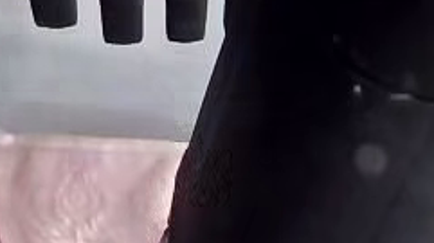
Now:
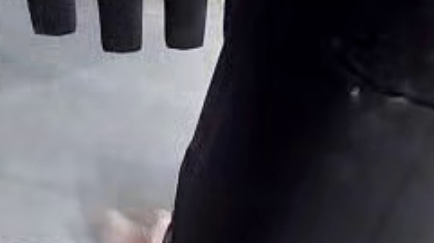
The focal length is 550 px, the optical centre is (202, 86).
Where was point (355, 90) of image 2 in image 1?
on the gripper
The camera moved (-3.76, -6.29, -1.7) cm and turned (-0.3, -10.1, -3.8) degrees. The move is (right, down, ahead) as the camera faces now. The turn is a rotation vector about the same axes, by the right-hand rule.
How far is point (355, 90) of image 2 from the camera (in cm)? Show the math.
Same point in image 1: it moves with the camera, so can't triangulate
Depth by eye ~ 5.0 cm
